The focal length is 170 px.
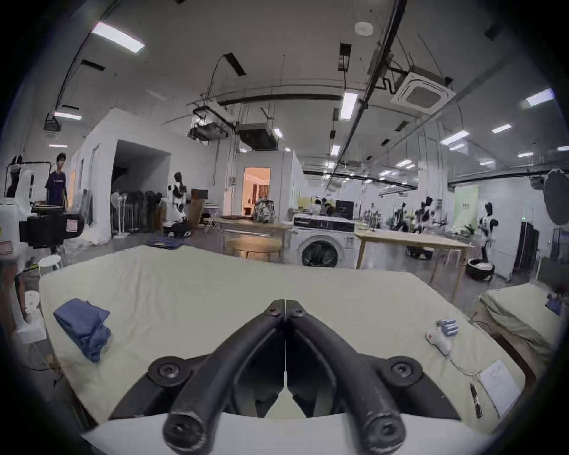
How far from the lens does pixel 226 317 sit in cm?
50.2

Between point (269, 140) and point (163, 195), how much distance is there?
4.09 m

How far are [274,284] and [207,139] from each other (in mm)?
6771

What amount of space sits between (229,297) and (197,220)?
4.90 m

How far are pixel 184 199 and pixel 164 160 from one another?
6.277 feet

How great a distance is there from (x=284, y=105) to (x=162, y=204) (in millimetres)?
6040

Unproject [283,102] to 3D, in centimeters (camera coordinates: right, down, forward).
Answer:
(-4.6, -517.6, 574.6)

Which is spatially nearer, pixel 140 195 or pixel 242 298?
pixel 242 298

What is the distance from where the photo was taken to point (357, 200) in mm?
7641

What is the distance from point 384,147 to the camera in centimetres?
735.2

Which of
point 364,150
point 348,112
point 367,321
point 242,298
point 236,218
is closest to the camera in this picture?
point 367,321

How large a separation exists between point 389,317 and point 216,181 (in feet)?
22.17

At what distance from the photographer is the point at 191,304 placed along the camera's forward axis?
20.65 inches

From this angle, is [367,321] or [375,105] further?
[375,105]

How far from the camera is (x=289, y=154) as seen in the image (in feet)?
20.90

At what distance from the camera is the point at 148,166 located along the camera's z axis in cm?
432.5

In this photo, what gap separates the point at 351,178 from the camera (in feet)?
25.13

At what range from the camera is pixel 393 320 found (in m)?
0.49

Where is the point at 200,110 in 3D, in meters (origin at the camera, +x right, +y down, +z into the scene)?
(-2.485, -3.451, 3.798)

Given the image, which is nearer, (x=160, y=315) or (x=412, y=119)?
(x=160, y=315)

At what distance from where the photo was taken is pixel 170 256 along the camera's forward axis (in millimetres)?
911

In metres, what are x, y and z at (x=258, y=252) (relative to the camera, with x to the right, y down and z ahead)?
(-0.281, 0.269, 1.772)

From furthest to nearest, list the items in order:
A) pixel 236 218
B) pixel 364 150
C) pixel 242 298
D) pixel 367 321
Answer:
pixel 364 150 > pixel 236 218 > pixel 242 298 > pixel 367 321
